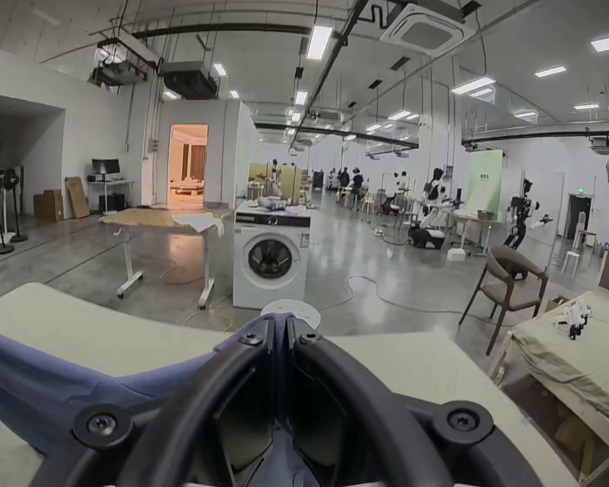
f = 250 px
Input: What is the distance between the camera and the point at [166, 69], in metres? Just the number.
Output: 4.00
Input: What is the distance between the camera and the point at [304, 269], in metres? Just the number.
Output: 2.02
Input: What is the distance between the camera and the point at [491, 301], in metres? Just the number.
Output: 2.41
